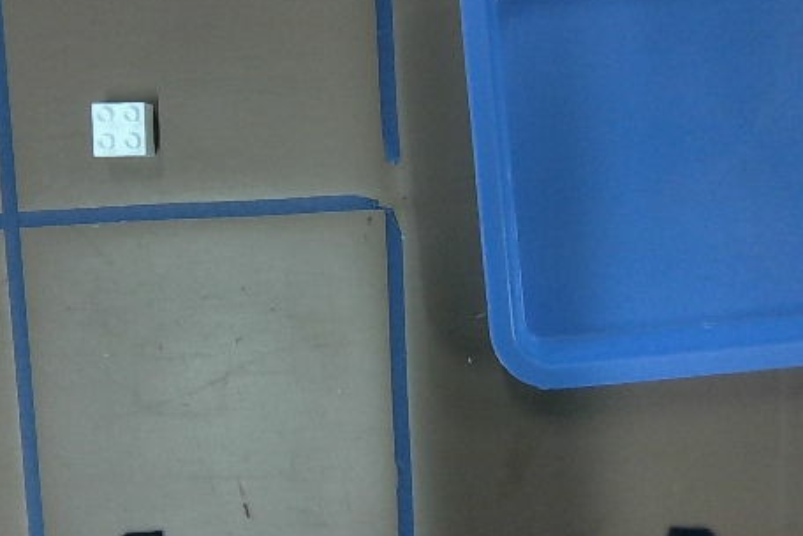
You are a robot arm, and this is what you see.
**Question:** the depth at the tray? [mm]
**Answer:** Around 493 mm.

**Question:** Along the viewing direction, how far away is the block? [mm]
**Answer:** Around 497 mm.

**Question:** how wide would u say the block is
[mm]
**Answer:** Around 37 mm.

